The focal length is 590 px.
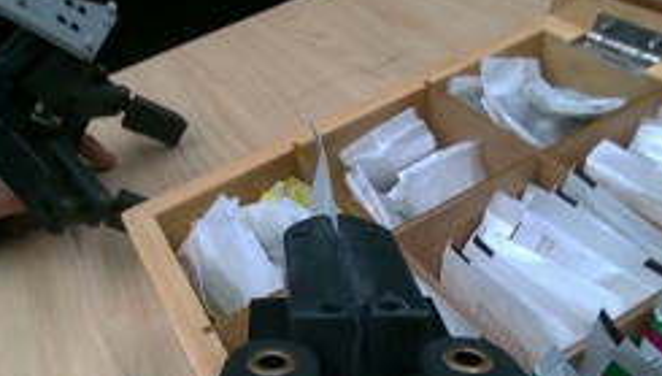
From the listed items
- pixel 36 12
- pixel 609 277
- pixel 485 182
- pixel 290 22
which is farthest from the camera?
pixel 290 22

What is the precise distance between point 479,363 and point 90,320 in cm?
26.8

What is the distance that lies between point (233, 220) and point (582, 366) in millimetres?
125

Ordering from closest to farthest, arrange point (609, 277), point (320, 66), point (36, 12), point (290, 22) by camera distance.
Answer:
point (609, 277), point (36, 12), point (320, 66), point (290, 22)

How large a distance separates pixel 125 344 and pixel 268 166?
0.386 feet

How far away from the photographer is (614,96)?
10.61 inches

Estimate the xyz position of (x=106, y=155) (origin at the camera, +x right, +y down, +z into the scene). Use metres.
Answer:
(-0.148, -0.021, 0.378)

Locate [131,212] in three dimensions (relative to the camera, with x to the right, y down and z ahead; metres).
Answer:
(-0.083, 0.010, 0.237)

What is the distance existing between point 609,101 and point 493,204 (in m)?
0.069

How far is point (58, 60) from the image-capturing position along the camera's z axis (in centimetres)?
29.7

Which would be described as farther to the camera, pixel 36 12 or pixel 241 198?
pixel 36 12

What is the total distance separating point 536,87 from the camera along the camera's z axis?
0.255m

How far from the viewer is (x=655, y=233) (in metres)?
0.192

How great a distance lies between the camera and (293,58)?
46.9 cm

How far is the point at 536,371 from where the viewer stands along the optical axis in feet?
0.499

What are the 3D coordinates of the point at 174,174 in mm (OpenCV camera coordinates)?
(-103, -9, 380)

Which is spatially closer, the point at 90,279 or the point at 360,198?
the point at 360,198

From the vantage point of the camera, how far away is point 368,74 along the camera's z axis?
433mm

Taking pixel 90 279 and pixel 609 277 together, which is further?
pixel 90 279

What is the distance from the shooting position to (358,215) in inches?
8.85

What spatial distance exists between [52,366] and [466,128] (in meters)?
0.227

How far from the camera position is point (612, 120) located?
0.785 feet

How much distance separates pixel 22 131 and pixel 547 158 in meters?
0.248
